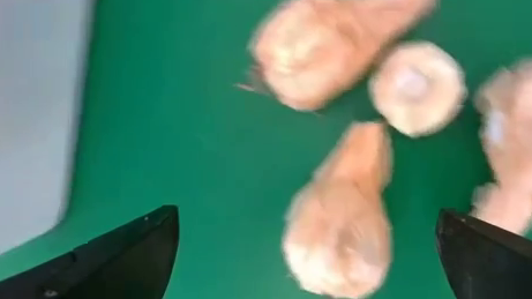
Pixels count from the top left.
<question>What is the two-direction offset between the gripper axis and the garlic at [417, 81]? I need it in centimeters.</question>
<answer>3.8 centimeters right / 3.7 centimeters up</answer>
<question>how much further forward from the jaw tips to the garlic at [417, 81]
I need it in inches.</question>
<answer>1.3 inches</answer>
